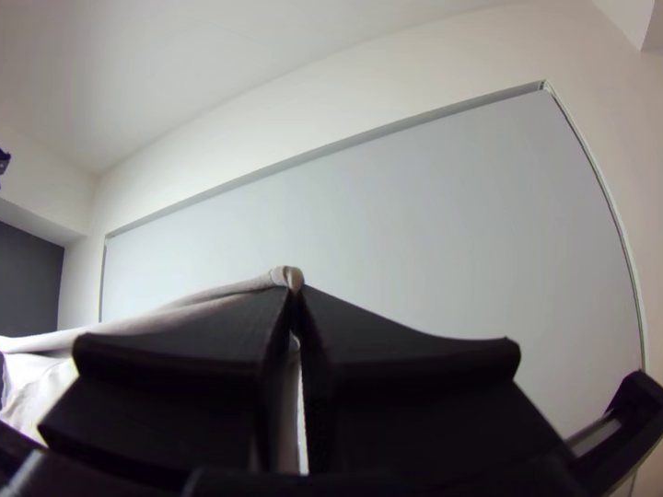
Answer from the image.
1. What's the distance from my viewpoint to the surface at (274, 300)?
The surface at (274, 300) is at a depth of 8 centimetres.
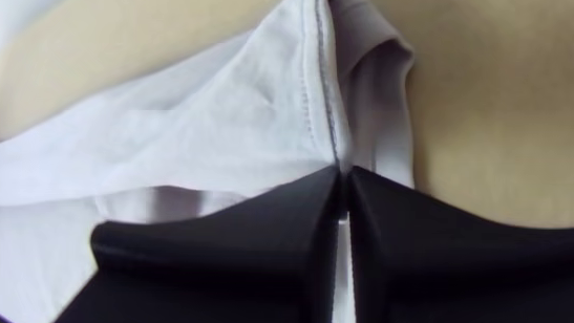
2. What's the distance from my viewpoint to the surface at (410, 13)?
The surface at (410, 13) is at a depth of 15 centimetres.
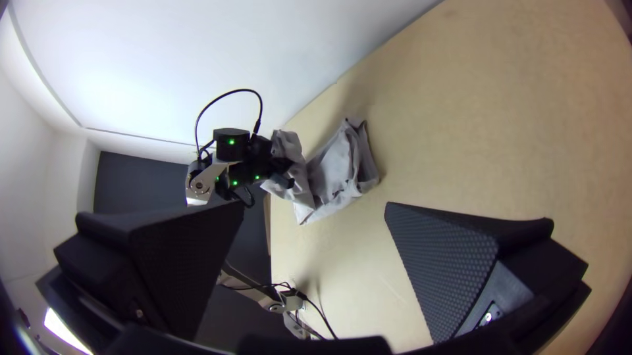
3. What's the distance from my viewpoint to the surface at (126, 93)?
The surface at (126, 93) is at a depth of 64 centimetres.
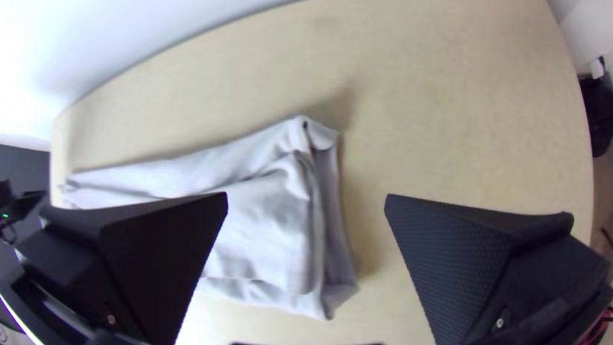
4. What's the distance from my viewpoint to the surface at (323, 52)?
The surface at (323, 52) is at a depth of 24 centimetres.
